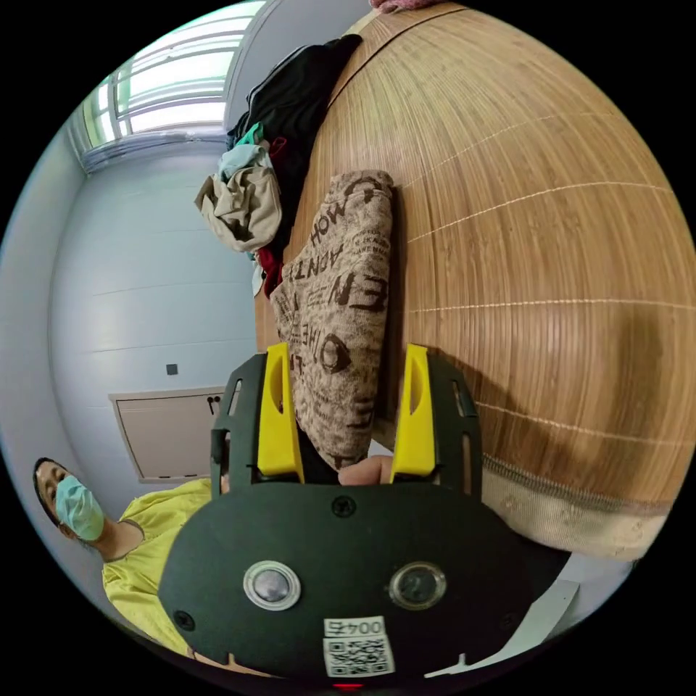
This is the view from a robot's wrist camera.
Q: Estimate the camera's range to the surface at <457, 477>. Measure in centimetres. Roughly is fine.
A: 6
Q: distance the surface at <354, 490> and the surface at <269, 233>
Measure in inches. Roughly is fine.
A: 13
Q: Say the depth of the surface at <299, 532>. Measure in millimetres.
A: 39
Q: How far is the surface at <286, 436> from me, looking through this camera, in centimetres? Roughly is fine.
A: 7
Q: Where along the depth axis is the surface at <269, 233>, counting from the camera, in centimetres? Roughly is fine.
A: 25
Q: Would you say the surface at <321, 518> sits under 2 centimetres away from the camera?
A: no
